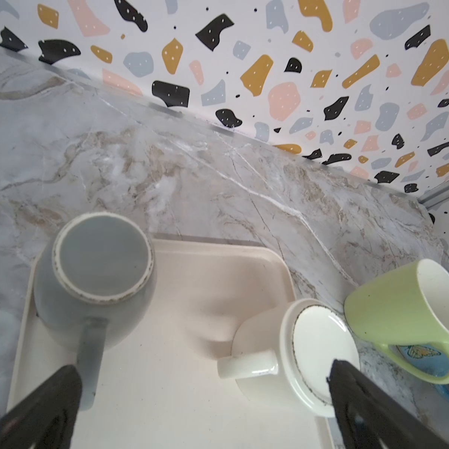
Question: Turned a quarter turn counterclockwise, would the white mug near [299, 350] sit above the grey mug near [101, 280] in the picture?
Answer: yes

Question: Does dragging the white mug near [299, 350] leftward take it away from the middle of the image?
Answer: no

